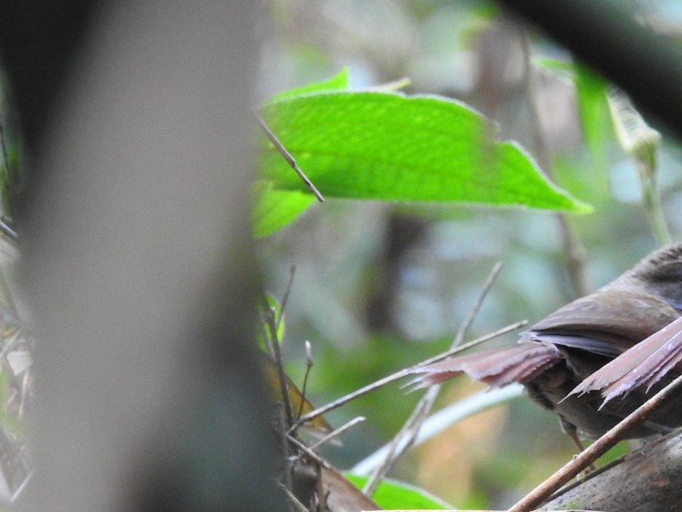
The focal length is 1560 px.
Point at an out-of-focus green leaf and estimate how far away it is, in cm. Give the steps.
Position in the image: (394, 156)
Opposite edges: (265, 143), (588, 209)
Span in the image = √((588 − 265)² + (209 − 143)²) = 330 px
True span ≈ 12.0 cm
Depth = focal length × true span / span in the image = 1560 × 12.0 / 330 = 56.7 cm
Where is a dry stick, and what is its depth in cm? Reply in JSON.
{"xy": [567, 472], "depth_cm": 45.7}
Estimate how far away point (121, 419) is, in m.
0.265
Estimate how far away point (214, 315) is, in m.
0.267
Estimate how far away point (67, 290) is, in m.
0.266
